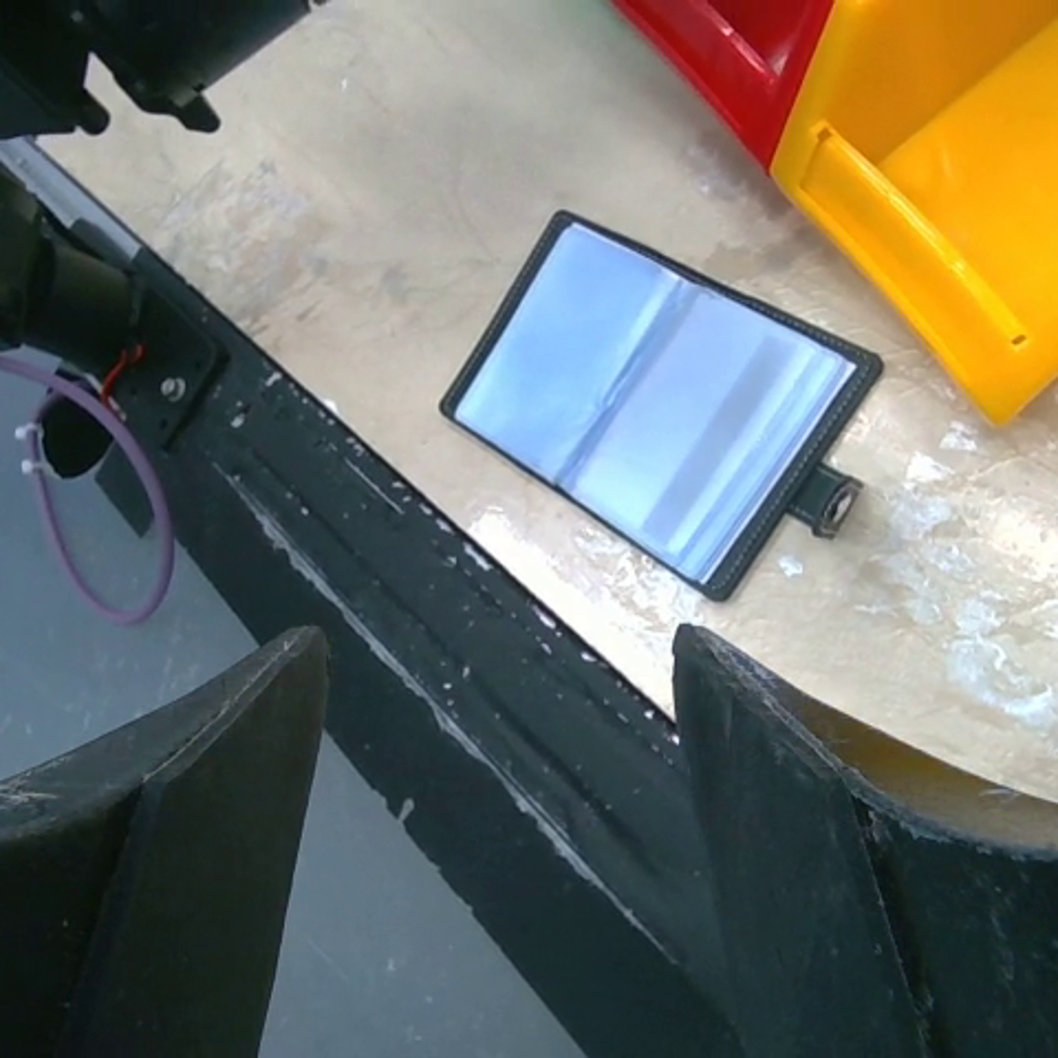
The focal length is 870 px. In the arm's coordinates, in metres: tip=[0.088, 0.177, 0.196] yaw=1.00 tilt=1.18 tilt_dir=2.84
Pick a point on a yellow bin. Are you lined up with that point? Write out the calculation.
Yellow bin: pixel (986, 148)
Spot straight below the gripper: (778, 694)
Gap right in the image ≈ 0.084 m
Gap up in the image ≈ 0.179 m
Image right, in the arm's axes = (cos(yaw), sin(yaw)) = (cos(1.00), sin(1.00)) = (0.540, 0.841)
Image up, in the arm's axes = (-sin(yaw), cos(yaw)) = (-0.841, 0.540)
Move = gap right * image right + gap up * image up = 0.084 * (0.540, 0.841) + 0.179 * (-0.841, 0.540) = (-0.105, 0.167) m
New position = tip + move = (0.088, 0.177) + (-0.105, 0.167) = (-0.017, 0.344) m
Length of the move = sqrt((-0.105)^2 + 0.167^2) = 0.197 m
Lined up (within 0.02 m)? 0.197 >= 0.02, so no
